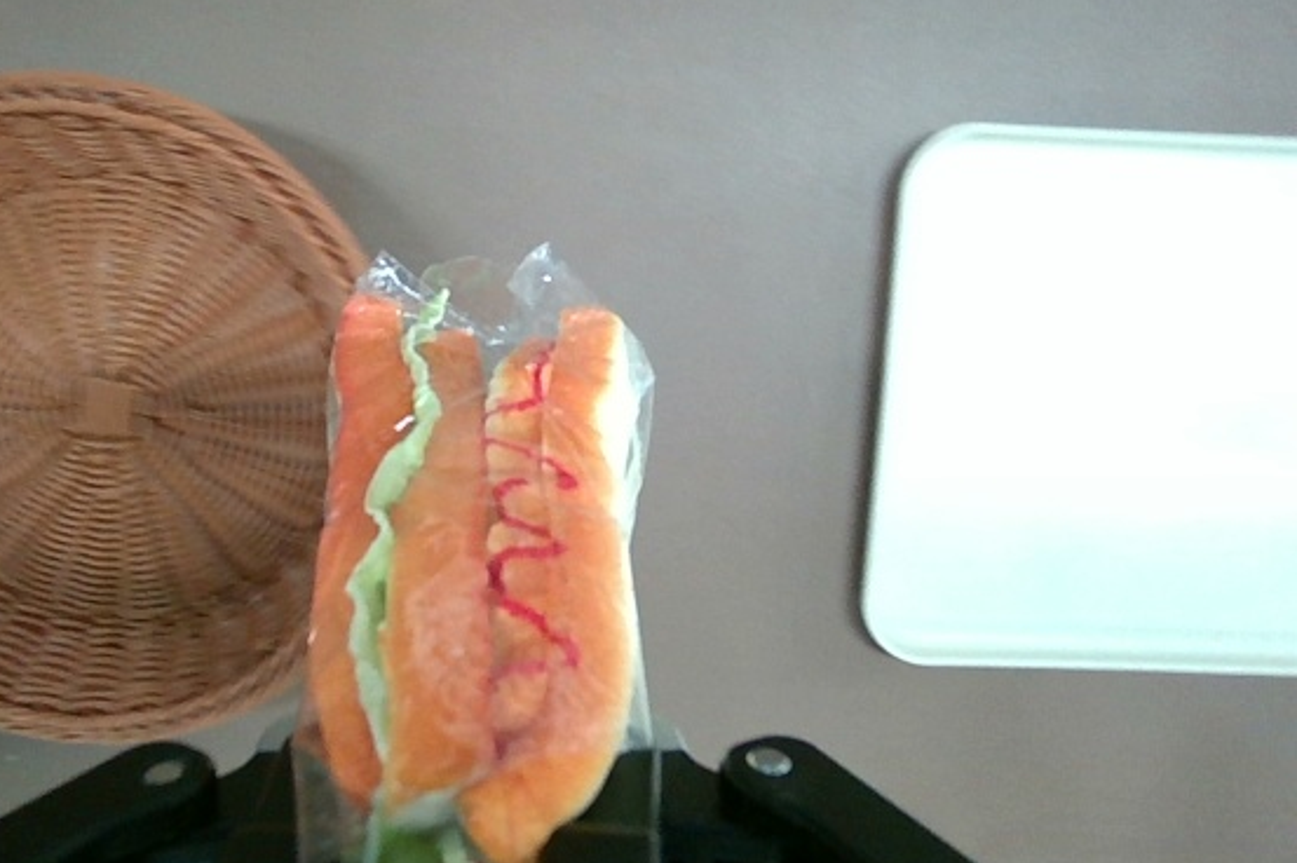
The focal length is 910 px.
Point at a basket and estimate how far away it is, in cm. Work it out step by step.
Position in the image: (69, 284)
Edge pixels: (3, 728), (103, 81)
Size in pixels = √((103 − 3)² + (728 − 81)²) = 655 px
True size ≈ 28.9 cm
Depth = focal length × true size / size in pixels = 910 × 28.9 / 655 = 40.2 cm
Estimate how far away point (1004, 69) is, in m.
0.425
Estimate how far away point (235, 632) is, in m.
0.429
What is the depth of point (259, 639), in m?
0.421
